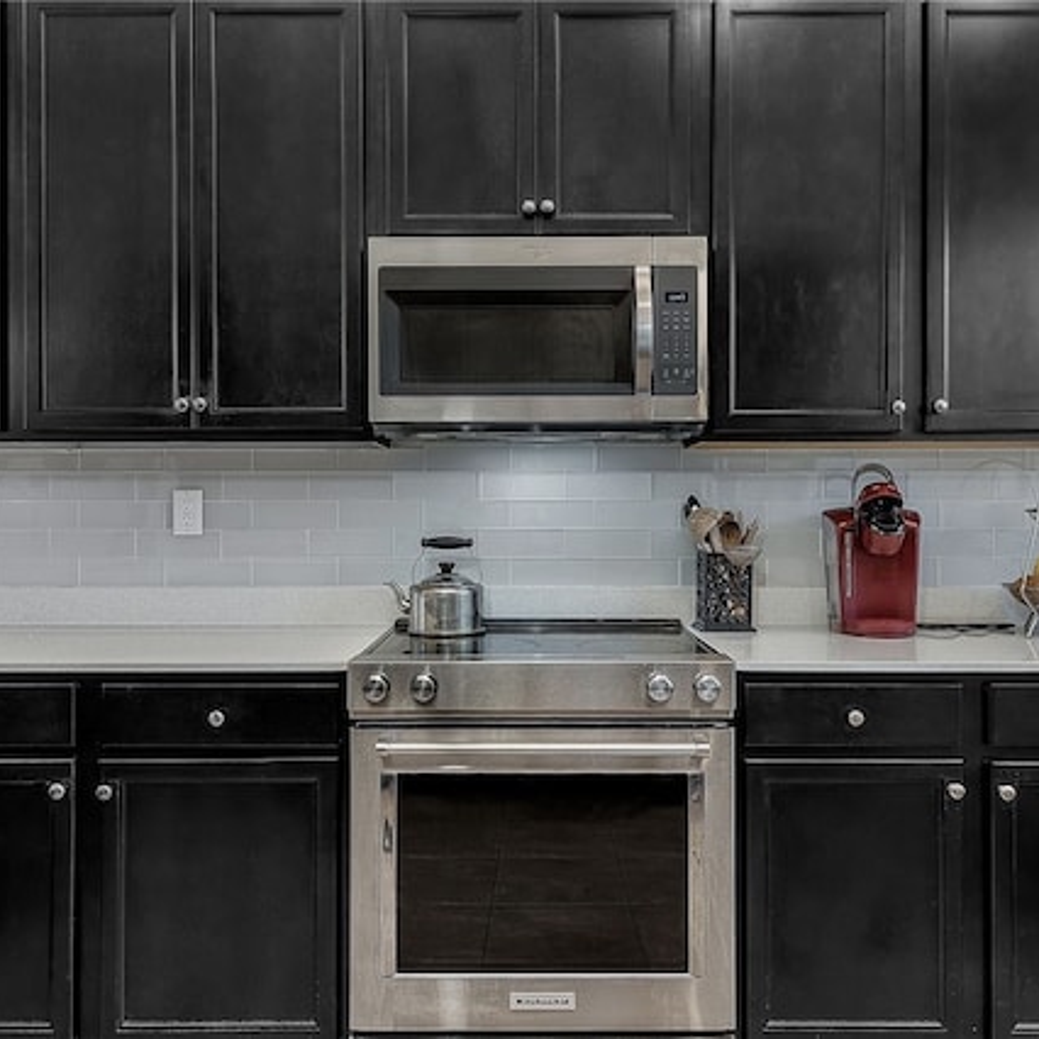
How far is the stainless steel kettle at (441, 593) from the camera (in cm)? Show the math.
Edge pixels: (437, 535), (437, 638)
Physical size: about 24.1 cm
Apparent size = 638 - 535 = 103 px
Focal length: about 1040 px
Distance = focal length * physical size / apparent size = 1040 * 24.1 / 103 = 243.3 cm
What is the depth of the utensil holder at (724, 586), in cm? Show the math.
Edge pixels: (721, 553), (721, 632)
Physical size: about 19.6 cm
Apparent size = 632 - 553 = 79 px
Distance = focal length * physical size / apparent size = 1040 * 19.6 / 79 = 258.0 cm
